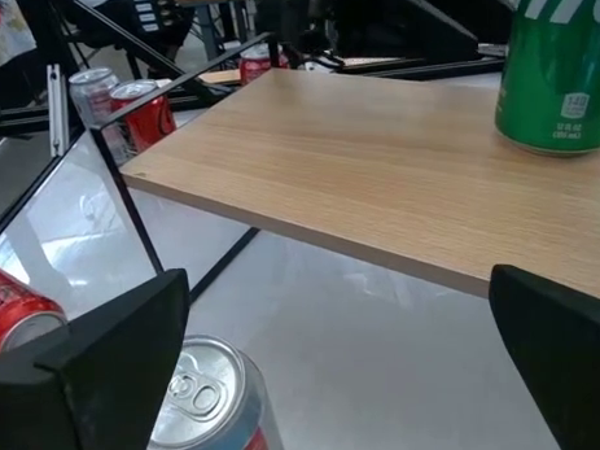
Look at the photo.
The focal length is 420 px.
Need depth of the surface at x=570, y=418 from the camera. 8.2 centimeters
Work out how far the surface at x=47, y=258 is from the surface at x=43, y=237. 4.5 centimeters
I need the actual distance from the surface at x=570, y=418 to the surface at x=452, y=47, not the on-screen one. 20.4 centimeters
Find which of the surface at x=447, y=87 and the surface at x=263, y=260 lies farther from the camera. the surface at x=263, y=260
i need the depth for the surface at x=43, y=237 49.1 centimeters
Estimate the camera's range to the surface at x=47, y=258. 46.0 centimeters
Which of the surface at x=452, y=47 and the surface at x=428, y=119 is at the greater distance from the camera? the surface at x=428, y=119
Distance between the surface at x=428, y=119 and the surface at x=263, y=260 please 20.7 centimeters
